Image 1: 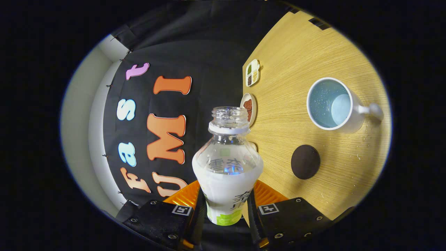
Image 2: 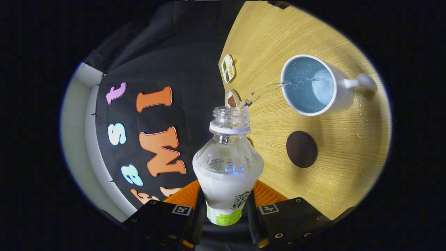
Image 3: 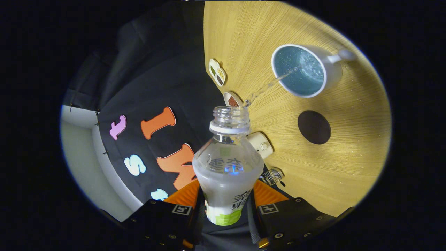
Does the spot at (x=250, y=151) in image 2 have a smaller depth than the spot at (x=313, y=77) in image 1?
Yes

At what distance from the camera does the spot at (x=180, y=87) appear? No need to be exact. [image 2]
Around 709mm

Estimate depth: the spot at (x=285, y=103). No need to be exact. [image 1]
Around 340mm

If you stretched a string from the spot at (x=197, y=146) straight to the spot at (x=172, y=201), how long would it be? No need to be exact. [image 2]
Around 659mm

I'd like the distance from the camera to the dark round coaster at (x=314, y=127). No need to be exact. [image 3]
Around 237mm

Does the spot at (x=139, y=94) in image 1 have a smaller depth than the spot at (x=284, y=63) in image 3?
No

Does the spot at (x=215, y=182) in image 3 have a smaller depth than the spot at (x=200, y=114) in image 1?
Yes

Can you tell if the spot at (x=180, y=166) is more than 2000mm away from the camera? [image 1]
No

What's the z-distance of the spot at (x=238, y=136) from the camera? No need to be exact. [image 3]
Around 88mm

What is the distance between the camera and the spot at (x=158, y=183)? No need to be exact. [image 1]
Around 707mm

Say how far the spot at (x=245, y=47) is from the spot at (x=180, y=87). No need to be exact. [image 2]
Around 549mm

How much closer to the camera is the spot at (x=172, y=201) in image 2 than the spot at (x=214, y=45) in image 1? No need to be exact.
652mm

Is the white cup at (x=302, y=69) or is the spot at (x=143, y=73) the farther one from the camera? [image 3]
The spot at (x=143, y=73)

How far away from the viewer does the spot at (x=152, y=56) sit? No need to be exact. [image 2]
Around 654mm

